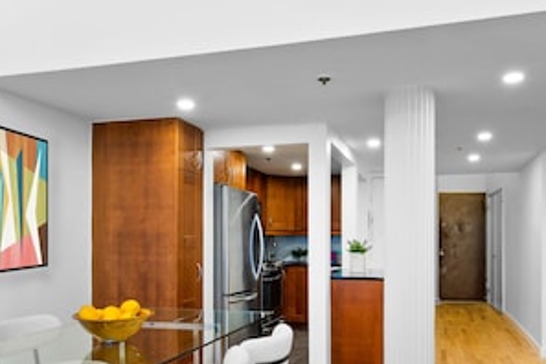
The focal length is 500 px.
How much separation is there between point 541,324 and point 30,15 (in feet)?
17.2

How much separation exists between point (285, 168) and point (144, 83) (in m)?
3.51

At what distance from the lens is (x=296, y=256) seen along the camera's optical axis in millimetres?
7487

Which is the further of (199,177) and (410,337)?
(199,177)

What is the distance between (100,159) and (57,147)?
42 centimetres

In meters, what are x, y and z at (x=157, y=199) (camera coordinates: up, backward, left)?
(-0.16, -4.16, 0.94)

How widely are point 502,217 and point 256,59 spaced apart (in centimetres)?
629

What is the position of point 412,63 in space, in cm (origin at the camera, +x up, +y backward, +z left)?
(64, -287, -78)

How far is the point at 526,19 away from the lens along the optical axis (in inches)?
90.8

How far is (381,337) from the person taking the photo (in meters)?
4.13

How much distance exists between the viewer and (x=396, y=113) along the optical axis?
3.30 m

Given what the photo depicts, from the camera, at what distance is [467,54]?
2721mm

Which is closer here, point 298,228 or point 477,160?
point 477,160

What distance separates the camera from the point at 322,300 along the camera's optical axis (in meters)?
4.08

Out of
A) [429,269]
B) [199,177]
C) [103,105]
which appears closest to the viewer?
[429,269]

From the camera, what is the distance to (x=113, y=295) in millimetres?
4146

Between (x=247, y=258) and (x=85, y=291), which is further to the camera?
(x=247, y=258)

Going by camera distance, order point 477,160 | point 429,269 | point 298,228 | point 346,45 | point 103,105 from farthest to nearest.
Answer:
1. point 298,228
2. point 477,160
3. point 103,105
4. point 429,269
5. point 346,45

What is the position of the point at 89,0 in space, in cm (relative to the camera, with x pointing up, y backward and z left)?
(99, -299, 102)

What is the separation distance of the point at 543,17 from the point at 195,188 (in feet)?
9.80

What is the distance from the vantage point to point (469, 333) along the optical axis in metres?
6.17

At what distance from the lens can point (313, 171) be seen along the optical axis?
4269mm

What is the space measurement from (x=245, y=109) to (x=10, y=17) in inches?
63.6
